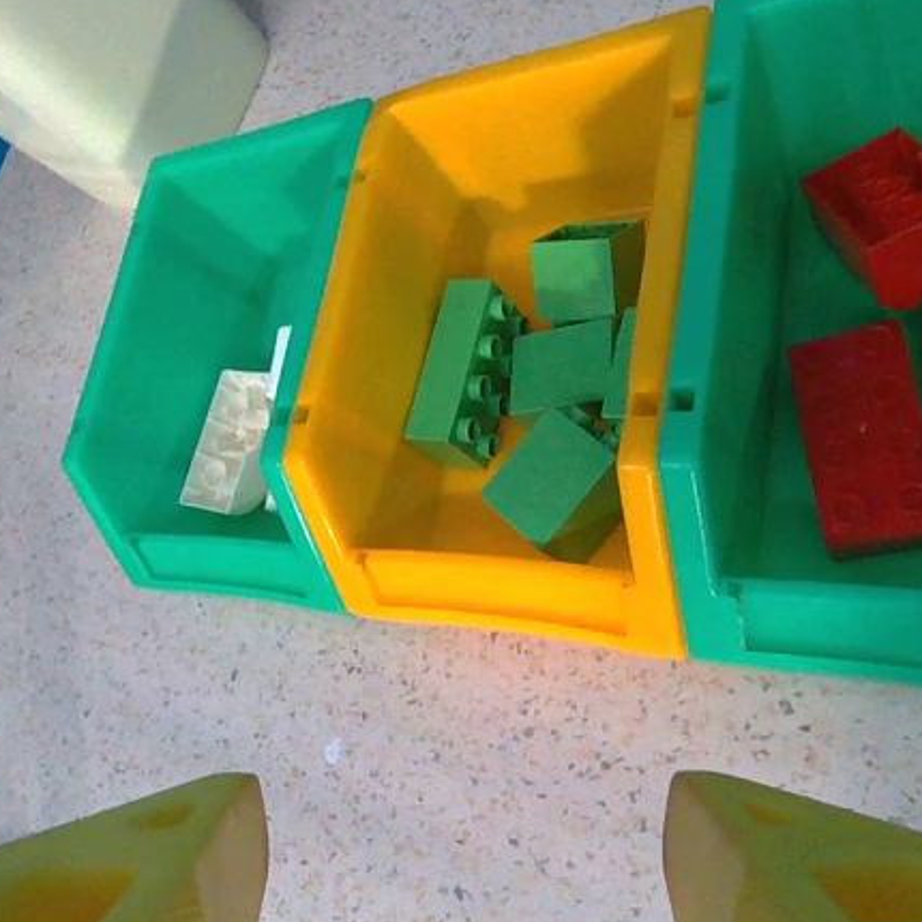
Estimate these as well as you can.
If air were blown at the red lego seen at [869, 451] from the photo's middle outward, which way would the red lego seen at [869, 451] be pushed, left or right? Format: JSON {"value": "right"}
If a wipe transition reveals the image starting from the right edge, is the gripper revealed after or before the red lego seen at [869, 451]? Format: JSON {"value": "after"}
